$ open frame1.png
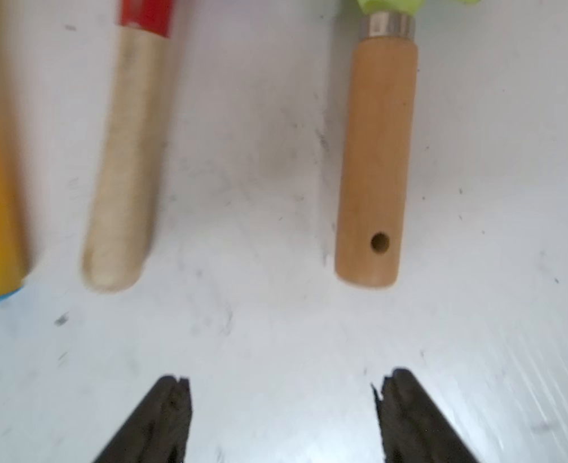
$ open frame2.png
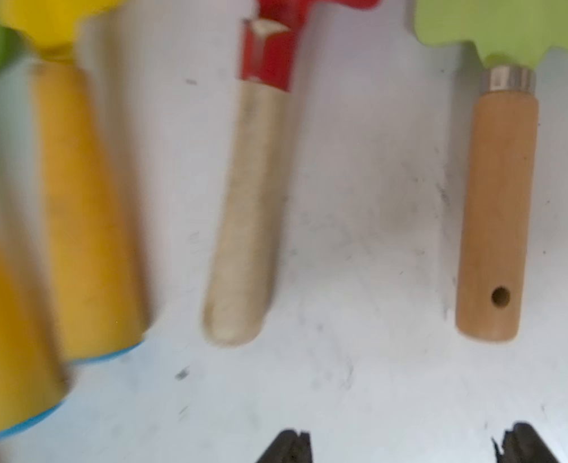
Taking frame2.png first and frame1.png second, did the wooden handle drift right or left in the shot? Left
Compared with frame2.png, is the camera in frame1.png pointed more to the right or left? Right
